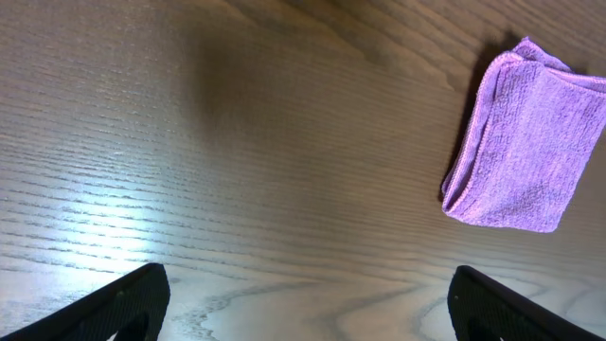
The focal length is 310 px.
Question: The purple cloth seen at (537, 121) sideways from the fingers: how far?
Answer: Right by 21.1 centimeters.

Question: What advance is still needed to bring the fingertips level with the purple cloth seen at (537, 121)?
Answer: 19.8 centimeters.

